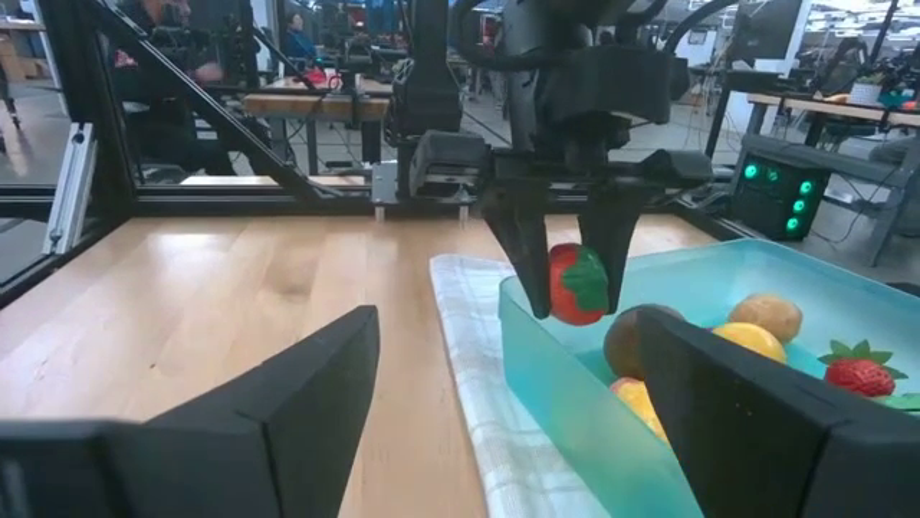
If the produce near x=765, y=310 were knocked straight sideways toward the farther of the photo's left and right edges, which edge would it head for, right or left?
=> left
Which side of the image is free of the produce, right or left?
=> left
